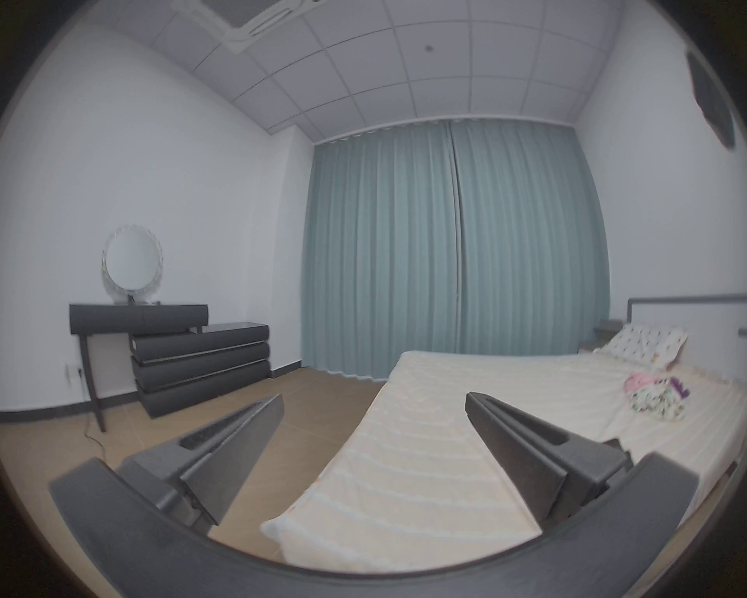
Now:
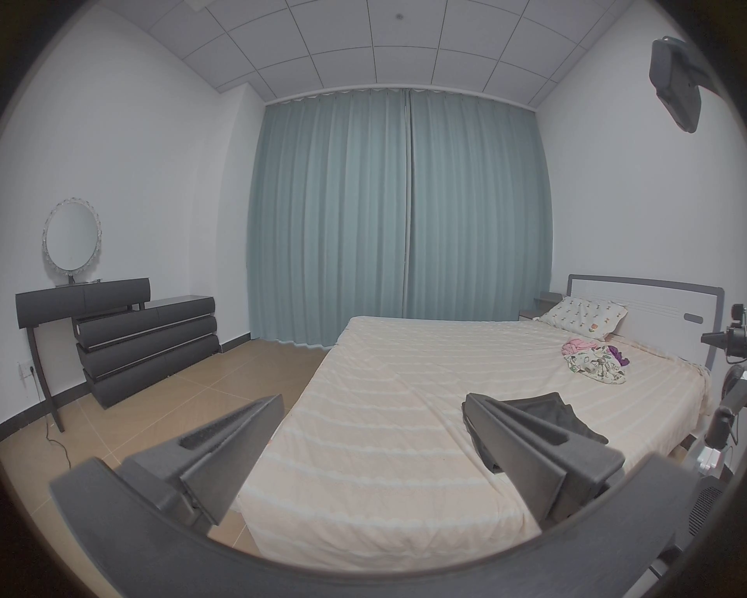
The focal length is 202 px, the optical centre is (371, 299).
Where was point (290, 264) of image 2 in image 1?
[342, 296]
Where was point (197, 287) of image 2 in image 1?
[253, 315]
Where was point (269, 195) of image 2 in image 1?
[322, 231]
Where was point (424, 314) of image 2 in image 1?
[478, 349]
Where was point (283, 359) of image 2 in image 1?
[332, 389]
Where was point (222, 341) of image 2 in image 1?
[273, 367]
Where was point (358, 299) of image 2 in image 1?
[409, 333]
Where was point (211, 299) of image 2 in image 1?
[266, 327]
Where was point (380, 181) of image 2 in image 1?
[429, 214]
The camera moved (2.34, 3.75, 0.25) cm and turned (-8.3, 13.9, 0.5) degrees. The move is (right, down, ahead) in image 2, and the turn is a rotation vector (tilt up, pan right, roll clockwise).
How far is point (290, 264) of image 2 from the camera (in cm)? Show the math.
Same point in image 1: (342, 296)
Lens distortion: small
Without the rotation = (342, 296) rotated by (8.3, -13.9, -0.5) degrees = (288, 266)
Shift in x = 288 - 290 = -2 px, too small to triangulate
Depth by eye ≈ 196.4 cm
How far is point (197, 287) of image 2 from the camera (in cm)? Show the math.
Same point in image 1: (253, 315)
Lens distortion: too large to triangulate
Depth by eye ≈ 158.8 cm
